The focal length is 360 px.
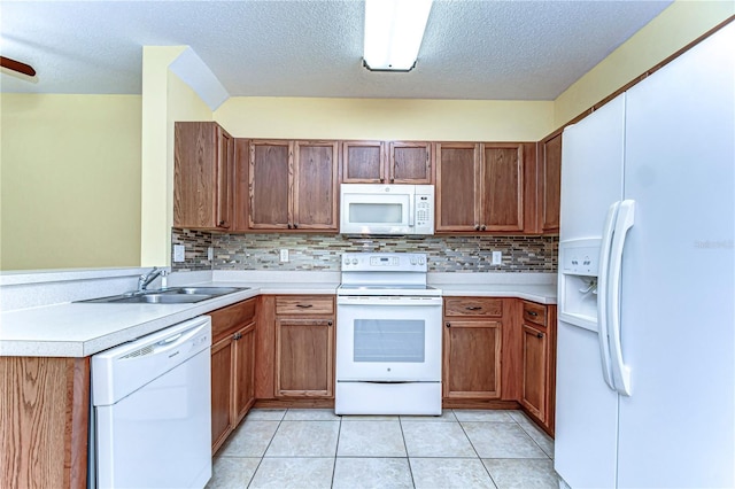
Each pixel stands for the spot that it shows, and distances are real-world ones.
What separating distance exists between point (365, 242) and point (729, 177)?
7.78 feet

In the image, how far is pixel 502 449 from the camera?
2.04 m

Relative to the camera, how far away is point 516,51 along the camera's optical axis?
91.8 inches

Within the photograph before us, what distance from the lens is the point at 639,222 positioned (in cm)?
112

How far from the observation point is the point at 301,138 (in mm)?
2982

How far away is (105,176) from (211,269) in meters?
1.19

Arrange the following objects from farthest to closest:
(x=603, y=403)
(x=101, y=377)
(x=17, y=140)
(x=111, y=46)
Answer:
(x=17, y=140) > (x=111, y=46) > (x=603, y=403) > (x=101, y=377)

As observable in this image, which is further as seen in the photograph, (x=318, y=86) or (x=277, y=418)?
(x=318, y=86)

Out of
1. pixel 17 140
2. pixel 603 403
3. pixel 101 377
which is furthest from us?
pixel 17 140

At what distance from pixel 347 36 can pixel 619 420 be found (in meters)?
2.34

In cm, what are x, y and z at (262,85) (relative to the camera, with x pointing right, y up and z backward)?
(-84, 127, -284)

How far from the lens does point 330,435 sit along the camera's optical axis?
2.17 metres

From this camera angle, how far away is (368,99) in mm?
3031

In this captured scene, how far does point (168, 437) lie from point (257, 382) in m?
1.31

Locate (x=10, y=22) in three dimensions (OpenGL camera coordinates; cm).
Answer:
(-213, 133, -212)

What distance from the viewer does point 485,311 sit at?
2.53 meters

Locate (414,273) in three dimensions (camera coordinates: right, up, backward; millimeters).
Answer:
(385, -242, -2941)

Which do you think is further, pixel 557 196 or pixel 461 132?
pixel 461 132

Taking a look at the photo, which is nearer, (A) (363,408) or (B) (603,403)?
(B) (603,403)

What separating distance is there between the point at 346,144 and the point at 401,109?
632 mm

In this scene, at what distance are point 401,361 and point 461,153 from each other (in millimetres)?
1651

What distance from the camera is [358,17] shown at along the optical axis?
2.04 metres

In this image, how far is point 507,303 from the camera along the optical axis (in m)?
2.53
